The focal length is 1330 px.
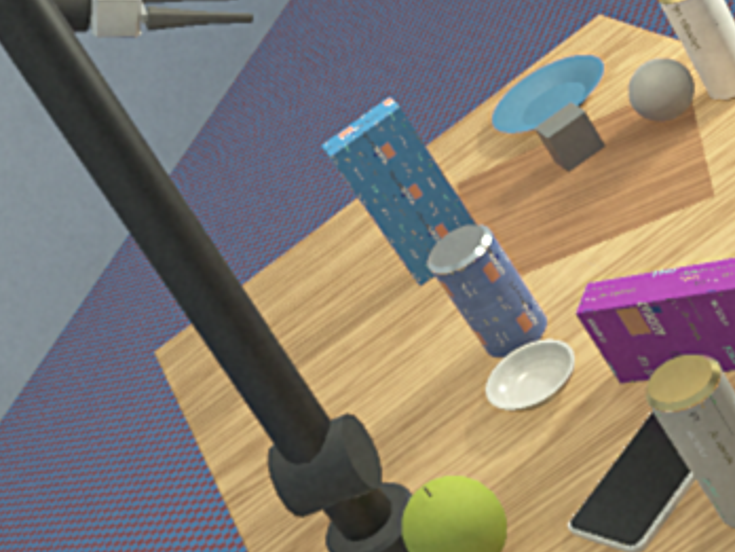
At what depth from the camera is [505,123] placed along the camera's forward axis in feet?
5.42

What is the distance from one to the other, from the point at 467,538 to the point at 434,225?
0.48 m

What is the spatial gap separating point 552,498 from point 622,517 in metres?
0.08

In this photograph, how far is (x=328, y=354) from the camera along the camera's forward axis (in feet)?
4.90

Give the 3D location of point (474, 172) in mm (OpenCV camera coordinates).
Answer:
(126, -124, 1632)

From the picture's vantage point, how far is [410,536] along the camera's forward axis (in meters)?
1.09

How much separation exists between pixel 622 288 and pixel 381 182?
0.36 m

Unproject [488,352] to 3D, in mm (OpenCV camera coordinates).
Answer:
(116, 74, 1318)

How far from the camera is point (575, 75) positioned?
65.49 inches

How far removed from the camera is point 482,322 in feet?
4.21

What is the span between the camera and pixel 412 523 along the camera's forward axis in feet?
3.56

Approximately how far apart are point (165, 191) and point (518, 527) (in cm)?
40.3

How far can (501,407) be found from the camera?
1225 mm

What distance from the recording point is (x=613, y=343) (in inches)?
45.96
